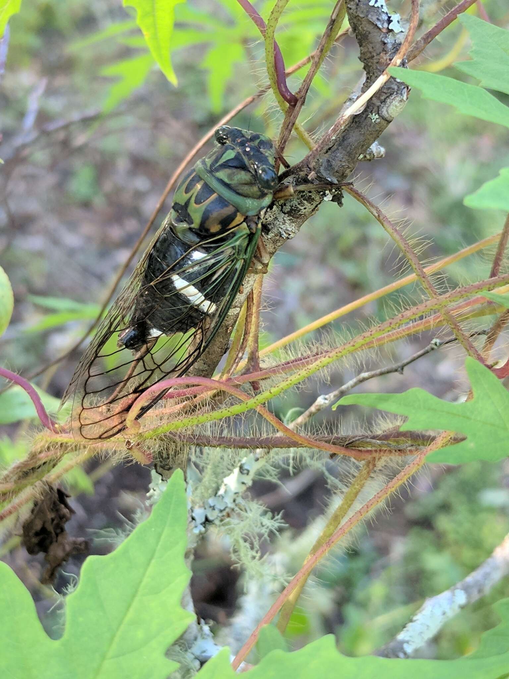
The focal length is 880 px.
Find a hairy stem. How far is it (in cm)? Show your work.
Position in the image: (327, 536)
Edge pixels: (277, 626), (373, 458)
Size in the image = √((373 − 277)² + (626 − 458)²) = 193 px
Physical size ≈ 2.9 cm
Distance = focal length × physical size ÷ size in the image = 880 × 2.9 ÷ 193 = 13.2 cm
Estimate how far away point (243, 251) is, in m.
0.14
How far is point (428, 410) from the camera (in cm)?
10.2
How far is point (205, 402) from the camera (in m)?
0.13
